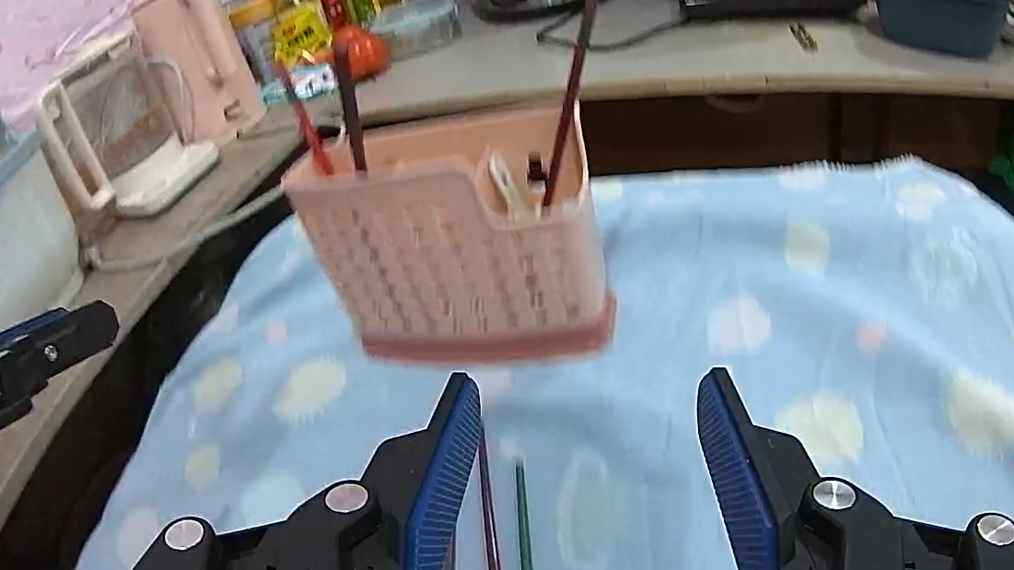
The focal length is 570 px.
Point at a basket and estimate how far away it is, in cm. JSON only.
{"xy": [438, 278], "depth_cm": 33.8}
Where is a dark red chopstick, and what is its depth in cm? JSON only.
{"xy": [572, 95], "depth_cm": 32.3}
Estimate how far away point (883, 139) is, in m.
0.746
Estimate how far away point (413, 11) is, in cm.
88.0
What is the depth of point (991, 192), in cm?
74.1
